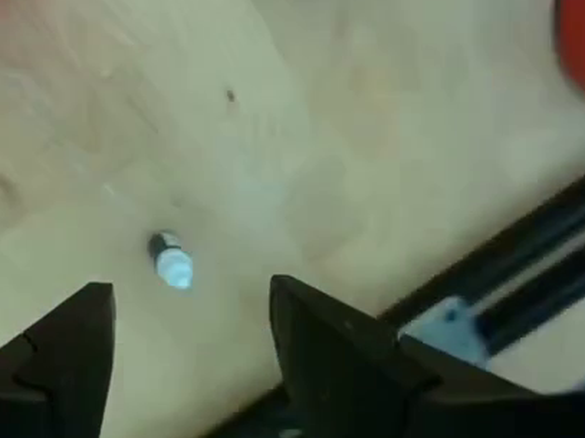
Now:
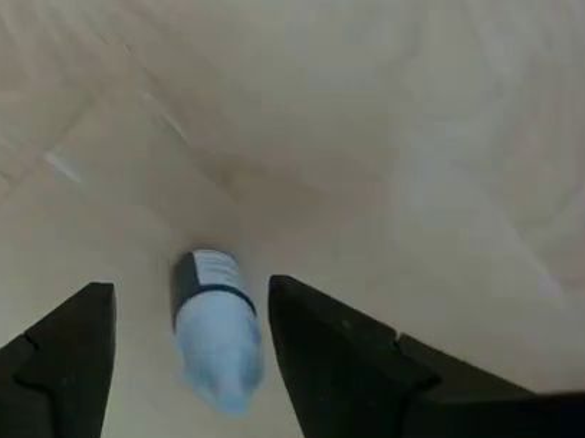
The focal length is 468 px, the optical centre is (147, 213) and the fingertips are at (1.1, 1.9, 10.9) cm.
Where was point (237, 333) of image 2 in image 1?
[184, 266]
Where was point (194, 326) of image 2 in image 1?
[165, 263]
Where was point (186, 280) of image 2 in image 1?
[160, 244]
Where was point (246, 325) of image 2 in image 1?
[187, 262]
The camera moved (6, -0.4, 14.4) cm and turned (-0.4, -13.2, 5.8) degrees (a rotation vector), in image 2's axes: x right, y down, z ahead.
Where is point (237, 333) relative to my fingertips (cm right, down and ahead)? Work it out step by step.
Same point in image 1: (184, 266)
Lens distortion: small
Without the rotation = (184, 266) rotated by (0.4, 13.2, -5.8) degrees = (302, 255)
Shift in y = 255 - 333 = -78 px
Pixels from centre = 255 - 213 = 42 px
Depth = (focal length · move down - pixels from centre · move ahead) / shift = (468 · (-0.4) - 42 · 14.4) / (-78) = (-187.2 - 604.8) / (-78) = -792 / (-78) = 10.2 cm
Right of the camera = (x - centre x) · depth / focal length = (237 - 147) · 10.2 / 468 = 2.0 cm
Down from the camera = (y - centre y) · depth / focal length = (333 - 213) · 10.2 / 468 = 2.6 cm
From the fingertips = (right, down, depth) - fingertips = (2.0, 2.6, 10.2) - (1.1, 1.9, 10.9) = (0.9, 0.7, -0.7) cm
Between the fingers? yes
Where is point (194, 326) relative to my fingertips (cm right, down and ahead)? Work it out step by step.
Same point in image 1: (165, 263)
Lens distortion: small
Without the rotation = (165, 263) rotated by (0.4, 13.2, -5.8) degrees = (281, 254)
Shift in x = 281 - 194 = 87 px
Pixels from centre = 281 - 147 = 134 px
Depth = (focal length · move right - pixels from centre · move ahead) / shift = (468 · 6 - 134 · 14.4) / 87 = (2808 - 1929.6) / 87 = 878.4 / 87 = 10.1 cm
Right of the camera = (x - centre x) · depth / focal length = (194 - 147) · 10.1 / 468 = 1.0 cm
Down from the camera = (y - centre y) · depth / focal length = (326 - 213) · 10.1 / 468 = 2.4 cm
From the fingertips = (right, down, depth) - fingertips = (1.0, 2.4, 10.1) - (1.1, 1.9, 10.9) = (-0.1, 0.5, -0.8) cm
Between the fingers? yes
